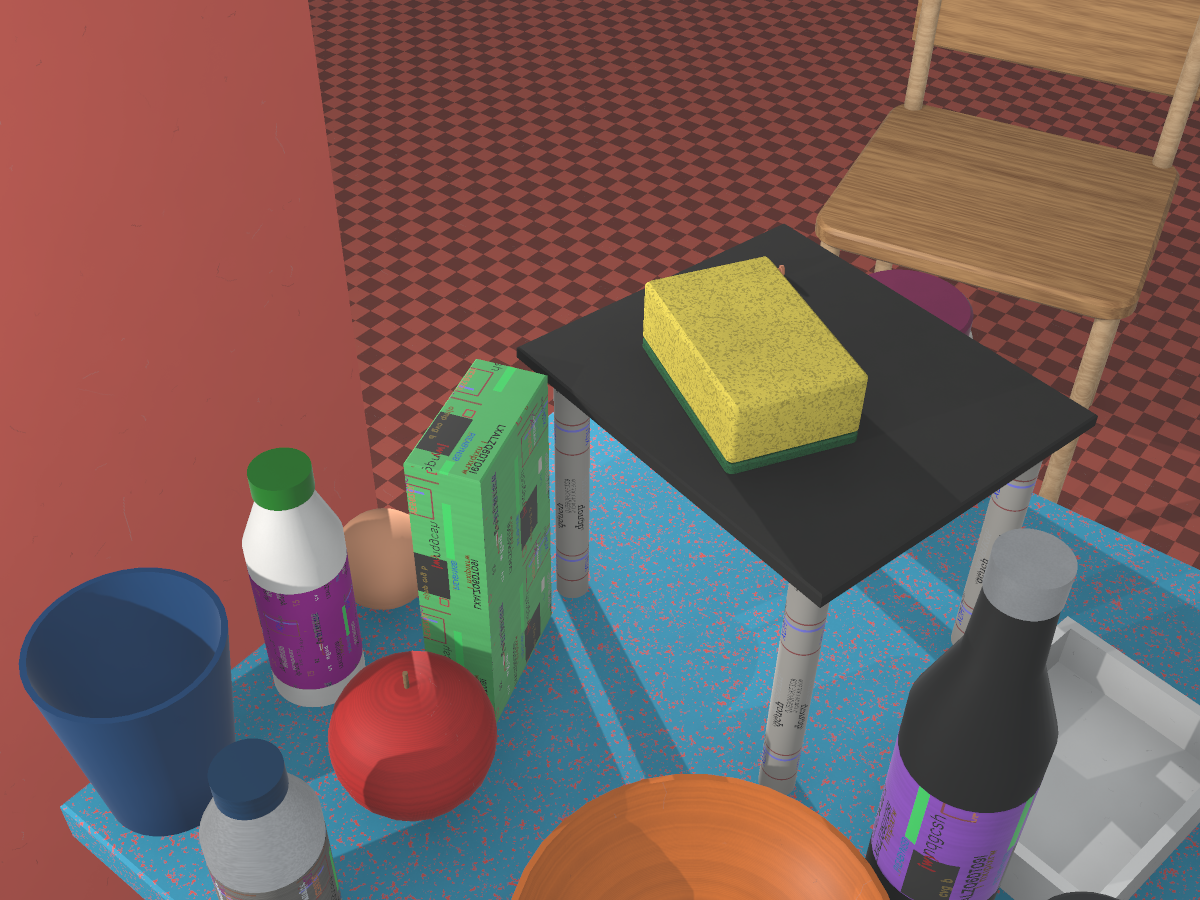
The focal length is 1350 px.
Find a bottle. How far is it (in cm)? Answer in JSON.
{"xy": [300, 581], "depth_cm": 65.0}
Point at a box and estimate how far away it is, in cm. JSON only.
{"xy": [484, 525], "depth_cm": 60.9}
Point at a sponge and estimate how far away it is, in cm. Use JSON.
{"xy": [752, 364], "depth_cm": 59.7}
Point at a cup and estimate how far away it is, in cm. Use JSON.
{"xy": [133, 669], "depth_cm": 66.8}
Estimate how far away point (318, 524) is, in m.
0.646
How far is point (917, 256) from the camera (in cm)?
181.5
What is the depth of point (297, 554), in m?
0.642
